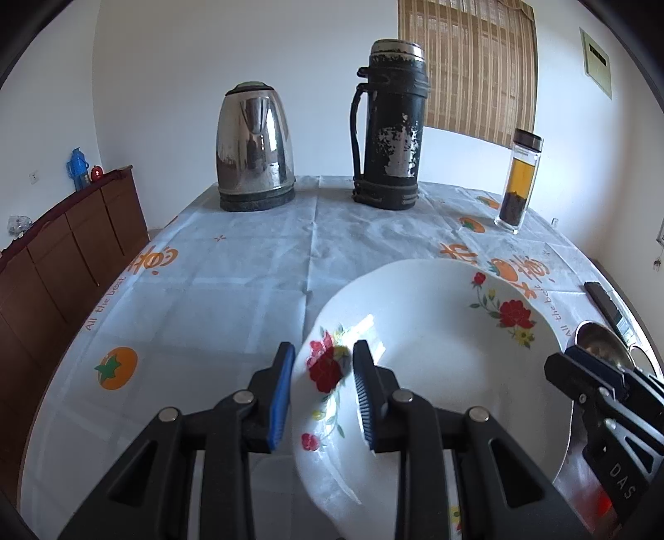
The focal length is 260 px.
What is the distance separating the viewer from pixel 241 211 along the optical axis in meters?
0.443

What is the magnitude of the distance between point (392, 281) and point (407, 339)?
0.120ft

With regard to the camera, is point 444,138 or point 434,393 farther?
point 444,138

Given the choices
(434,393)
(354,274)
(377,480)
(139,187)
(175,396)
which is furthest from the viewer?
(139,187)

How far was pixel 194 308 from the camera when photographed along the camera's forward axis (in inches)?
9.78

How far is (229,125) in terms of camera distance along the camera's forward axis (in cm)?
36.1

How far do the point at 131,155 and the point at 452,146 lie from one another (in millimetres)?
2564

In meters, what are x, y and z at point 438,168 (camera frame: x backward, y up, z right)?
(-1.565, 0.832, 0.825)

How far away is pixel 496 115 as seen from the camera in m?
1.221

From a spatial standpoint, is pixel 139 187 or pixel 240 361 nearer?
pixel 240 361

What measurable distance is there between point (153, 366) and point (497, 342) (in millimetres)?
281

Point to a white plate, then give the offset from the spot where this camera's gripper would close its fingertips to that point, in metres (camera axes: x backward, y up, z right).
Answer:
(436, 374), offset (-0.006, -0.020, 0.068)

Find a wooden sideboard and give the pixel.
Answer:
(62, 258)

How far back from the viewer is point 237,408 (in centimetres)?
6.9

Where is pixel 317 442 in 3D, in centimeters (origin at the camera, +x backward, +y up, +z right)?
(-9.0, -6.5, -0.3)

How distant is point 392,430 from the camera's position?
0.066m

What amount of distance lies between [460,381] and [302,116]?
1.720 meters

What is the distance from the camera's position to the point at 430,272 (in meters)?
0.149

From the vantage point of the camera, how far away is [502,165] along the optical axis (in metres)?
1.445
